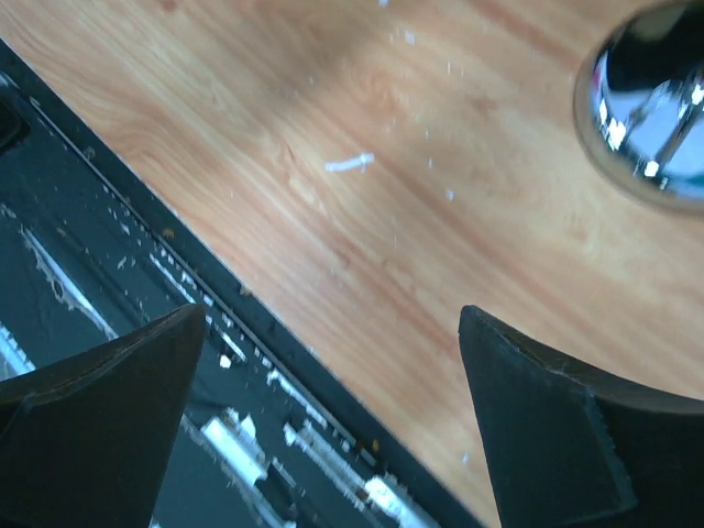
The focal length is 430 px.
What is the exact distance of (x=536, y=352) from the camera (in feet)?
0.334

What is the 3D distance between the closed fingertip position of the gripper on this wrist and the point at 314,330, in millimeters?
130

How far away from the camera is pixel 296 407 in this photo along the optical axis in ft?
0.880

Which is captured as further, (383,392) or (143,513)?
(383,392)

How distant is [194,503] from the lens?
0.259 meters

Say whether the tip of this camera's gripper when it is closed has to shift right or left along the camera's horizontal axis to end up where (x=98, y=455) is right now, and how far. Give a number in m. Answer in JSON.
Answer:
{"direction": "left", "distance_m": 0.046}

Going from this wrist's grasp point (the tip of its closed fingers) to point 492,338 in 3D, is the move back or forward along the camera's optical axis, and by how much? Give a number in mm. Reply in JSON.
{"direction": "back", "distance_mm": 31}

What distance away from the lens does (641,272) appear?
10.32 inches

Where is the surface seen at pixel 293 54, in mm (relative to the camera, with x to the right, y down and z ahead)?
(-42, -156, 322)

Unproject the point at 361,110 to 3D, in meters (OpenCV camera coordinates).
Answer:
(0.009, -0.108, 0.305)

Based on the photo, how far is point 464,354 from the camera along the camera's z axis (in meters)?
0.147

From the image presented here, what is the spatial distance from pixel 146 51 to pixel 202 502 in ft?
1.087

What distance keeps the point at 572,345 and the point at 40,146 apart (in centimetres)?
40.7

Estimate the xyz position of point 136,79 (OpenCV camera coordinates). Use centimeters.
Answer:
(-16.6, -14.2, 33.2)

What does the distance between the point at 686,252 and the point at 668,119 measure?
8.3 cm

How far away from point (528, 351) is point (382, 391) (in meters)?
0.173

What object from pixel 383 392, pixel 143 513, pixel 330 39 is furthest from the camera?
pixel 330 39

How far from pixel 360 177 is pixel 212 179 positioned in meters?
0.106

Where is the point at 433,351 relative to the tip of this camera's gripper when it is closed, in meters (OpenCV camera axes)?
(0.059, 0.036, 0.116)

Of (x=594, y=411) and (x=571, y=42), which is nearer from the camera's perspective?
(x=594, y=411)

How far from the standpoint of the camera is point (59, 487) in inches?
3.04

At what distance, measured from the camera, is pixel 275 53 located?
1.061ft

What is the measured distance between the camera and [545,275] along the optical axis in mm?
268

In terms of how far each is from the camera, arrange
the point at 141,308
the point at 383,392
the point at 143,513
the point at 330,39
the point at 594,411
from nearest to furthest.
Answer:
1. the point at 594,411
2. the point at 143,513
3. the point at 383,392
4. the point at 141,308
5. the point at 330,39

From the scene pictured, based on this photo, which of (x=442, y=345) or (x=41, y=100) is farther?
(x=41, y=100)

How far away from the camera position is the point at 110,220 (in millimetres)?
309

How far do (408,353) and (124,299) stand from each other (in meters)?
0.196
